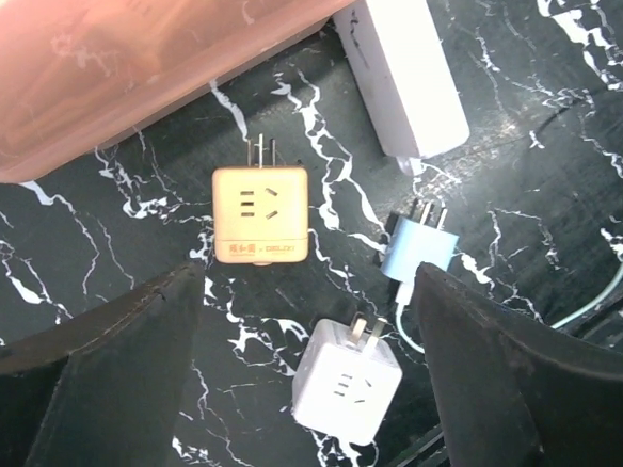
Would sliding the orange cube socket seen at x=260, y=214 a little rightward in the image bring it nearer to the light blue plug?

Yes

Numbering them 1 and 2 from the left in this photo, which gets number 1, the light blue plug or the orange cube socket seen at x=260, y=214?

The orange cube socket

